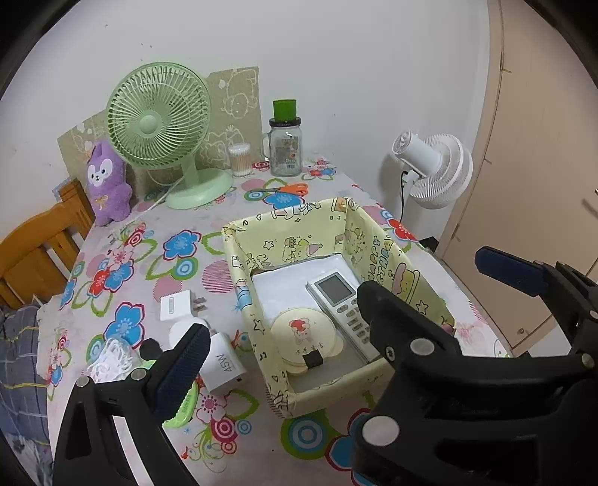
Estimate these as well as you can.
### Compute the depth of the spot at (255, 273) in camera coordinates.
Options: 30 cm | 54 cm
30 cm

### What is the Euclidean distance between the spot at (304, 117) and the spot at (396, 340)?
Options: 34 cm | 67 cm | 131 cm
67 cm

### Camera distance of the spot at (396, 340)?
Options: 4 cm | 9 cm | 14 cm | 6 cm
6 cm

### Now find how far the spot at (255, 273) is from the spot at (400, 145).
Options: 62 cm | 115 cm
62 cm

### When you look at this photo, can you tell me which of the two, the spot at (304, 117) or the spot at (456, 218), is positioned farther away from the camera that took it?
Options: the spot at (304, 117) | the spot at (456, 218)
the spot at (456, 218)

### The spot at (400, 145) and the spot at (108, 288): which one is nearer to the camera?
Options: the spot at (108, 288) | the spot at (400, 145)
the spot at (108, 288)

